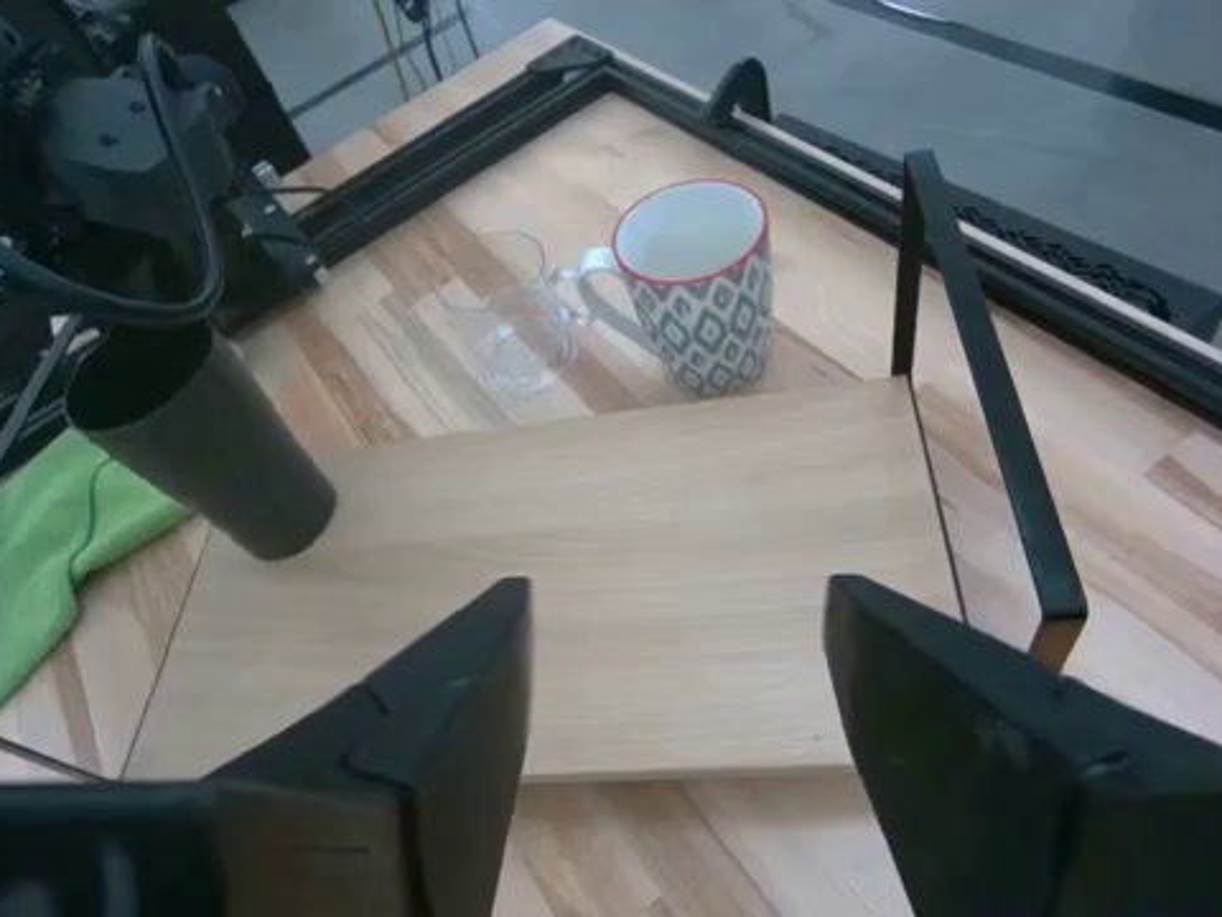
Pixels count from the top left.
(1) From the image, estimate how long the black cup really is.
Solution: Roughly 143 mm
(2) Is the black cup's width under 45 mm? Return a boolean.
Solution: False
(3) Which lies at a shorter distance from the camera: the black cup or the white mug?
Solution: The black cup
